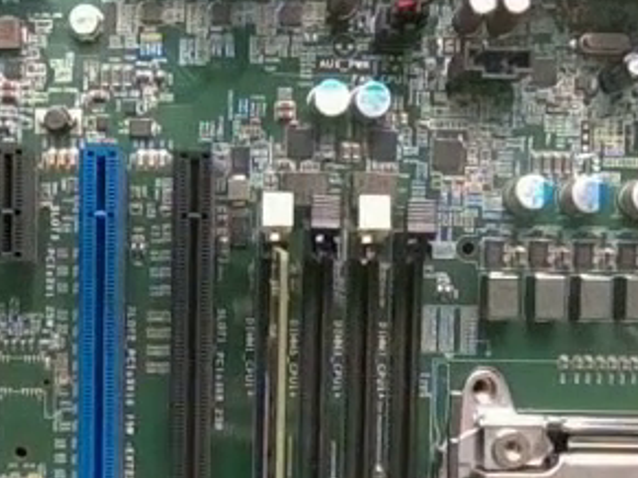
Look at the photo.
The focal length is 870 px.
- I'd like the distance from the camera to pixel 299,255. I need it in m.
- 0.197 m
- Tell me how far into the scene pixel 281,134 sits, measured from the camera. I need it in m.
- 0.201 m
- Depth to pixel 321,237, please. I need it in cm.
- 18.5 cm
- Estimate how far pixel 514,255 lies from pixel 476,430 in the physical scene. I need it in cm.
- 4.1 cm
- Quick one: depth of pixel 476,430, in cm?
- 20.1 cm
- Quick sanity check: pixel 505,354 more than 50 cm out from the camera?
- no
